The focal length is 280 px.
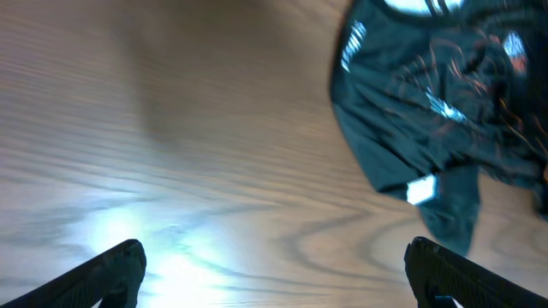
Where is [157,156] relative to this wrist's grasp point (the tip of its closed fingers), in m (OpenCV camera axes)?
(-0.096, -0.032, 0.132)

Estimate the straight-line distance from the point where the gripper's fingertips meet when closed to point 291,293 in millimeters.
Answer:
224

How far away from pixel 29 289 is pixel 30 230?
0.148 ft

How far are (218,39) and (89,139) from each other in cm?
12.9

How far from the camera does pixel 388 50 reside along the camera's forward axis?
0.30 metres

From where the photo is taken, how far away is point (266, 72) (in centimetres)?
25.3

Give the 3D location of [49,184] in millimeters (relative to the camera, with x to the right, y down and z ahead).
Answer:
(-166, 22, 202)

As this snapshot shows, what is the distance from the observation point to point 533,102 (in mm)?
402

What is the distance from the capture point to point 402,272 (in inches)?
13.56

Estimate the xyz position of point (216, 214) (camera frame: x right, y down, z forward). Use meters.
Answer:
(-0.054, 0.054, 0.250)

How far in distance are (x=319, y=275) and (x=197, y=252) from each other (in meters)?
0.14

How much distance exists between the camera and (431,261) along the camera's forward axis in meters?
0.08

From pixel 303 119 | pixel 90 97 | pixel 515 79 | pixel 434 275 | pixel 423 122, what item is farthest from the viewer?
pixel 515 79

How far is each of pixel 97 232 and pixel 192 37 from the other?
0.17 m

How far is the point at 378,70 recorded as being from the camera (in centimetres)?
29.8

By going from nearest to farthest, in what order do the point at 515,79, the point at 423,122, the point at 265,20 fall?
the point at 265,20 < the point at 423,122 < the point at 515,79

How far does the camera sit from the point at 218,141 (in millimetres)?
244

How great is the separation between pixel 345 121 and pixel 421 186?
133mm

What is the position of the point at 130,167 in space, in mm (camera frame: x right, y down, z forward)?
(-116, 10, 221)

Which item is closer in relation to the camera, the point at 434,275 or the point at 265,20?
the point at 434,275

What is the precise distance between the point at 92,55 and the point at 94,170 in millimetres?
86

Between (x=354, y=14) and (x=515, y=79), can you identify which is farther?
(x=515, y=79)

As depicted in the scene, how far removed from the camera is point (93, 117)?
0.681 feet

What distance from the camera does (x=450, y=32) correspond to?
1.082 feet

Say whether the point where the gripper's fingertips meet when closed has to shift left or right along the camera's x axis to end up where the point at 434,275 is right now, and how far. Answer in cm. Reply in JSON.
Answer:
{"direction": "right", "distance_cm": 4.7}

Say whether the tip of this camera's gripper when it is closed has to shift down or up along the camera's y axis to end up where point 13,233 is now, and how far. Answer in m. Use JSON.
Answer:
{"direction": "down", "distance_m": 0.023}

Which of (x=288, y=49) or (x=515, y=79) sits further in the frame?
(x=515, y=79)
